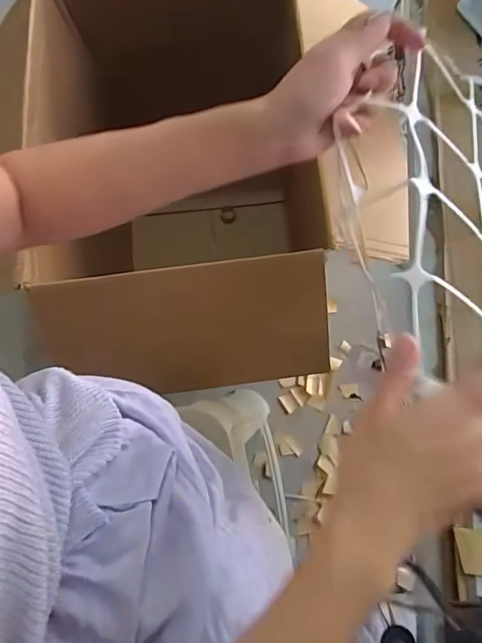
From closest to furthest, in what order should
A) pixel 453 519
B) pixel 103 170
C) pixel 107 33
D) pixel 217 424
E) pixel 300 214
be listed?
pixel 453 519, pixel 103 170, pixel 217 424, pixel 107 33, pixel 300 214

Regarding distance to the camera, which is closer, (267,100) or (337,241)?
(267,100)

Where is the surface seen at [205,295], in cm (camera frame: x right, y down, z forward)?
(-4.4, -3.7, 60.4)

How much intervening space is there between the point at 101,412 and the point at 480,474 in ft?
0.959

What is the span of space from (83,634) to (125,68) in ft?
2.770

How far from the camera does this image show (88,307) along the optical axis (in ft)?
1.954

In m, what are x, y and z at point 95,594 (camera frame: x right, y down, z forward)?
(-0.097, 0.184, 0.344)

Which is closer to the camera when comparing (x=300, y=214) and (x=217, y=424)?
(x=217, y=424)

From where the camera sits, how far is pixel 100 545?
355 mm

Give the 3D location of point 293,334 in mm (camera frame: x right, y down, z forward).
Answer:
(72, 14, 619)

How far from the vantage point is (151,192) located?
0.394m

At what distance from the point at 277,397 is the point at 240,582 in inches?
24.36

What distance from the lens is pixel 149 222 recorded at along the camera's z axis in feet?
3.702

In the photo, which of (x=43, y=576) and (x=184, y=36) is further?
(x=184, y=36)

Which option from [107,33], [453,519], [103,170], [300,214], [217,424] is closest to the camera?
[453,519]

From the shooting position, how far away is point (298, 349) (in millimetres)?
630

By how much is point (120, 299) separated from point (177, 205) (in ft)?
1.882

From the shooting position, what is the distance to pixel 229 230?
1138 millimetres

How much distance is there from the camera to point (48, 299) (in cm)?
58.9

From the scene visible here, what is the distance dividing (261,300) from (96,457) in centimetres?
29.4

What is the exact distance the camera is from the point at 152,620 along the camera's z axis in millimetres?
356

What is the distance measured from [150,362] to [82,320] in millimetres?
98

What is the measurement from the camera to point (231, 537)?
440 mm
